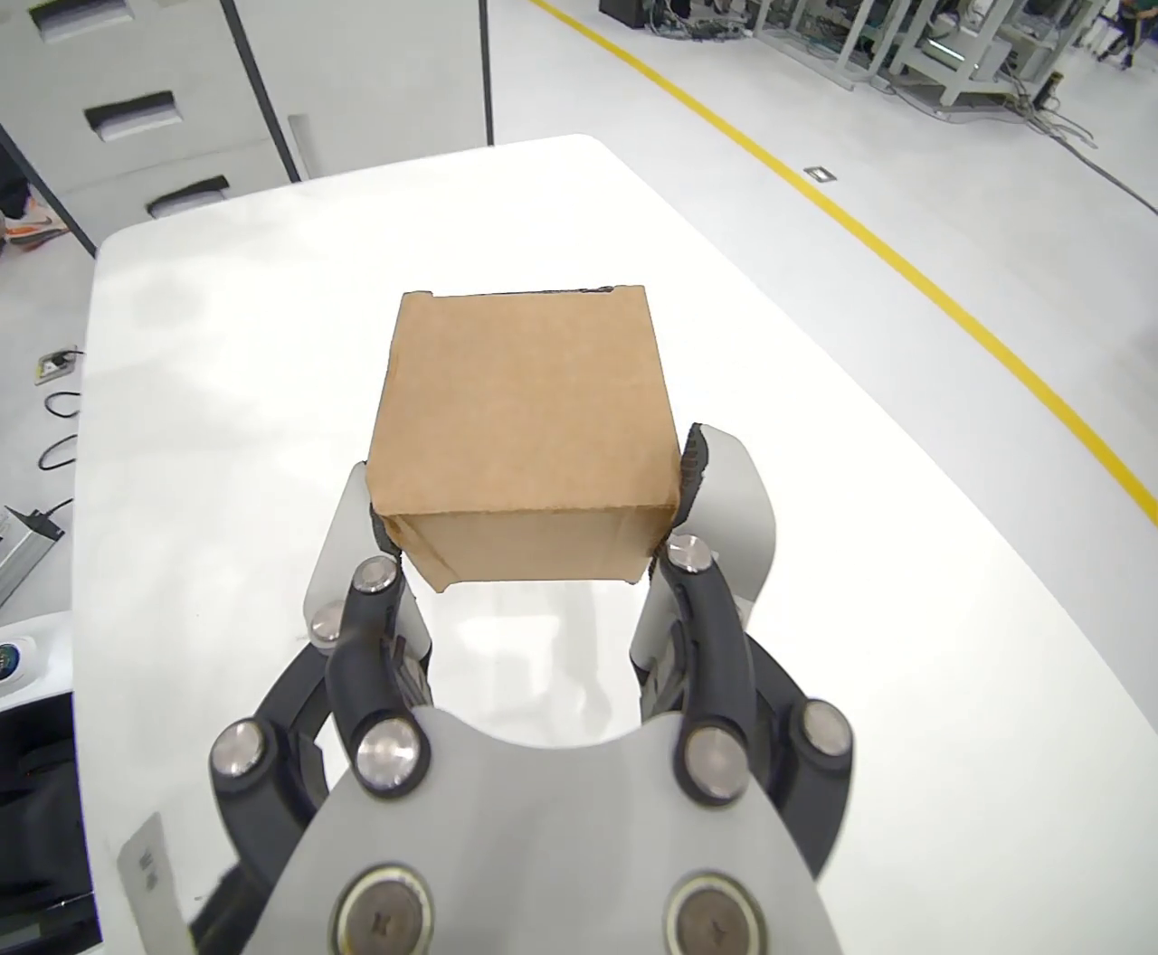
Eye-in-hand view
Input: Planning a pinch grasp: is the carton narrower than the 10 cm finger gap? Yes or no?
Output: Yes.
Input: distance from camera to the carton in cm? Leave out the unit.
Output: 10.6
